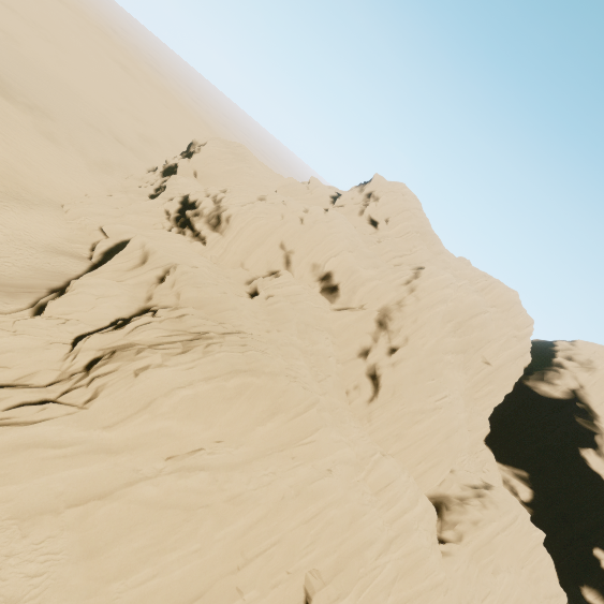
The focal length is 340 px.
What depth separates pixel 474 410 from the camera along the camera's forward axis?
3597 centimetres

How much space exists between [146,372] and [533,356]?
46149 millimetres

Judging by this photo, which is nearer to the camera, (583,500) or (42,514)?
(42,514)

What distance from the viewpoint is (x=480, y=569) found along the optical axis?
2545 cm

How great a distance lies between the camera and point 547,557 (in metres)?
30.9

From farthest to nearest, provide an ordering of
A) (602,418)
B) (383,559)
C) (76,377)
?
1. (602,418)
2. (383,559)
3. (76,377)

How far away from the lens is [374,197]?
137ft

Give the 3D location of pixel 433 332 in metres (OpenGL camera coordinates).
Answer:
(11.72, -2.66, -30.52)

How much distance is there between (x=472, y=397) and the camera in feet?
122

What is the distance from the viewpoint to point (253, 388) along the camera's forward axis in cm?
1594

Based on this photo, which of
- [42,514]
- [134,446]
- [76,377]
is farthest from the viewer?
[76,377]

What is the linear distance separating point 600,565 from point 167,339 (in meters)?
41.7

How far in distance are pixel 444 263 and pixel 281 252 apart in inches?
788

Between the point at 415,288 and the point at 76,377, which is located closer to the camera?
the point at 76,377

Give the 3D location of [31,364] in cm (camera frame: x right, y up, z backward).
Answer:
(-1190, -274, -1504)

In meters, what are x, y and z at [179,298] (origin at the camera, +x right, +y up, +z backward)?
(-7.89, 0.21, -22.12)

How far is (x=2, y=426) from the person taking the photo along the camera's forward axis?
10925mm

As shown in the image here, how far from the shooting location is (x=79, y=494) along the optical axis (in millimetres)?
11262

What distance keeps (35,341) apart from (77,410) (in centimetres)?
625

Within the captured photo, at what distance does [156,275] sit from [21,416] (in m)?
14.0

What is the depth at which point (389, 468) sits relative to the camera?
73.7 feet

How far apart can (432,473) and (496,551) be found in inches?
296

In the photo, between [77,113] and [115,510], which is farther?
[77,113]
